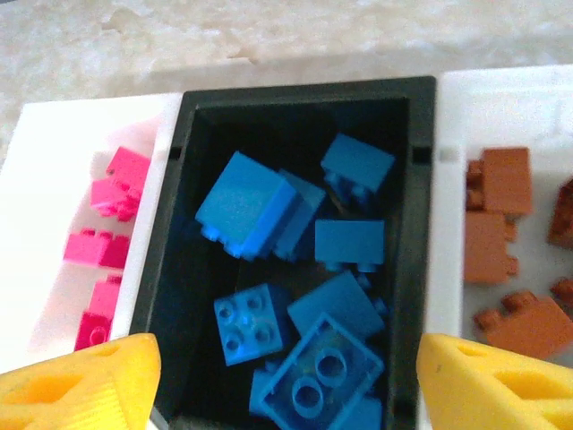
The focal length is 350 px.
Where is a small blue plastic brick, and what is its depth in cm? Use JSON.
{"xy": [252, 315], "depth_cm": 17.6}
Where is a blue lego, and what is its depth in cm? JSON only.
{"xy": [343, 242], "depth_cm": 17.3}
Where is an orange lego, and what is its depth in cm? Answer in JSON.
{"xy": [535, 329], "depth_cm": 14.5}
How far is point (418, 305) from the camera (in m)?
0.12
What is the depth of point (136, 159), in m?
0.21
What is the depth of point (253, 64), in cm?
26.9
